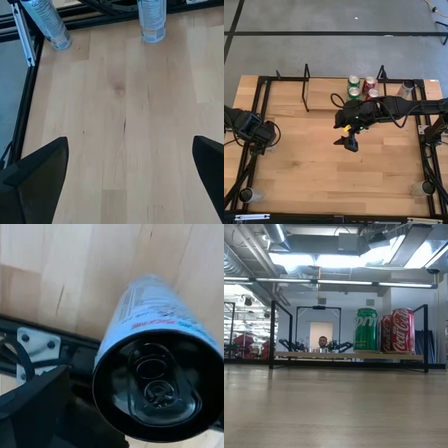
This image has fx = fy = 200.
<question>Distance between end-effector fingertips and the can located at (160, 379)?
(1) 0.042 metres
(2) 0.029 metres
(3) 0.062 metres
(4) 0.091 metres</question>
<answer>(2) 0.029 metres</answer>
